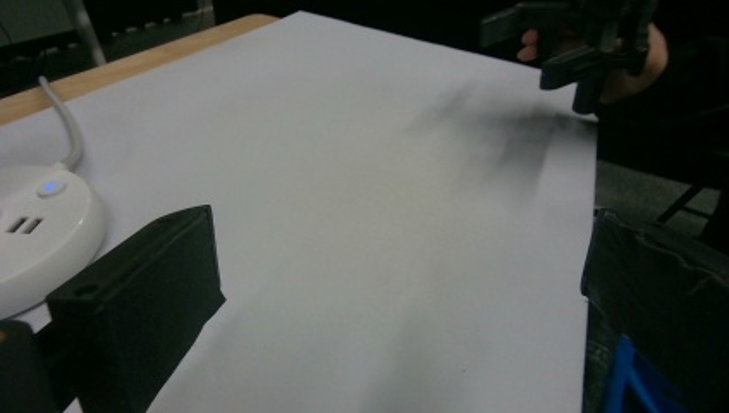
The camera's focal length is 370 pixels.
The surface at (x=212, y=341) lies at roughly 0.21 m from the camera.
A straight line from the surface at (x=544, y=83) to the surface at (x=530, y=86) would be 0.24 m long.
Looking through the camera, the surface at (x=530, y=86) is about 0.50 m away.
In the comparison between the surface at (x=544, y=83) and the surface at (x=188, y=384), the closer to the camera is the surface at (x=188, y=384).
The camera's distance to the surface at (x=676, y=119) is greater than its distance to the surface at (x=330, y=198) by 0.08 m.
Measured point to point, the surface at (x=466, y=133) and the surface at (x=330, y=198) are 0.18 m apart.
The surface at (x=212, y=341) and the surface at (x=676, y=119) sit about 0.48 m from each other.
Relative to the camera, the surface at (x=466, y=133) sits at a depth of 0.40 m.
